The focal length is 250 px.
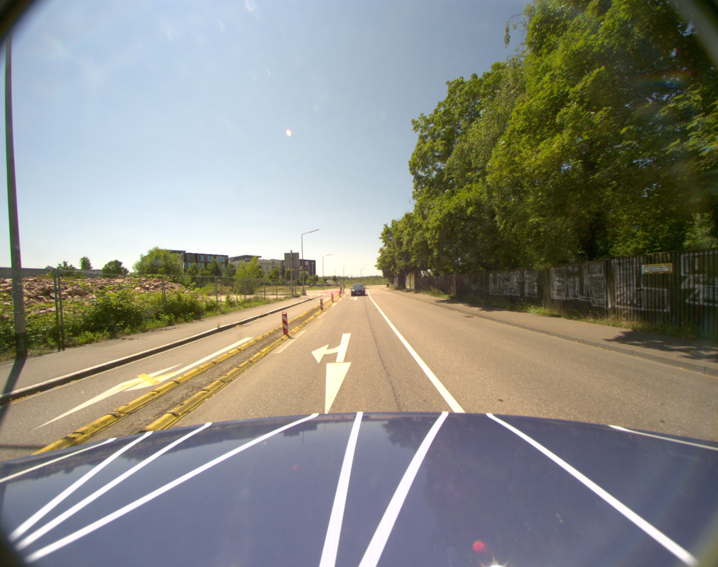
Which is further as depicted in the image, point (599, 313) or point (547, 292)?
point (547, 292)

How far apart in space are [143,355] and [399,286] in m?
45.2

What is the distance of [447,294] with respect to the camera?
22452 millimetres

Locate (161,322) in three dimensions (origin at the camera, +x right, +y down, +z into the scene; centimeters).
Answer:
(-757, 136, 960)

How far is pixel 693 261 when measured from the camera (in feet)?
19.4

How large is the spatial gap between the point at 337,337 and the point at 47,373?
247 inches

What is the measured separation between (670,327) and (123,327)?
628 inches

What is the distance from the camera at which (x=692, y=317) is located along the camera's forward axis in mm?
5957

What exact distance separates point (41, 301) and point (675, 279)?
25.8 metres

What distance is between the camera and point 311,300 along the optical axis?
26.0m

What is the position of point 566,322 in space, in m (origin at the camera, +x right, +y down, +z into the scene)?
(7.17, 1.25, 8.79)

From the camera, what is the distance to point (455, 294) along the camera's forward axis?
2059cm

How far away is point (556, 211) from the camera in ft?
22.9

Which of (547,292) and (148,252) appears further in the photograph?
(148,252)

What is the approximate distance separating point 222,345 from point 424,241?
1354cm

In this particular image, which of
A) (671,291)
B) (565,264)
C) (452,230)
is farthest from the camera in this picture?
(452,230)

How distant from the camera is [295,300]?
25146 millimetres

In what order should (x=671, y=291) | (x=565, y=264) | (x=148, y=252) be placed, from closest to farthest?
(x=671, y=291) < (x=565, y=264) < (x=148, y=252)

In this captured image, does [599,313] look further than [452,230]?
No

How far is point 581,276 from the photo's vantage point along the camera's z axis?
28.8 feet

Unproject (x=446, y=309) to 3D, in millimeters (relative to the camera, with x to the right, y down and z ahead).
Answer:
(4939, 1364, 14545)

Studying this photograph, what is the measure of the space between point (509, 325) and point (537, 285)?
12.4ft

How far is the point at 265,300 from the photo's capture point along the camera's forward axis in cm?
2071
